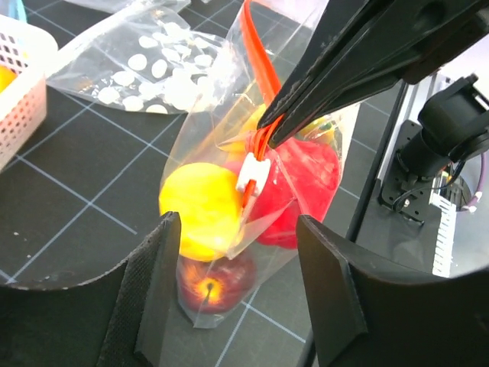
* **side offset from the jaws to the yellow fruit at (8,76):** Left by 265 millimeters
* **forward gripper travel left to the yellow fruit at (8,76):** 232 millimeters
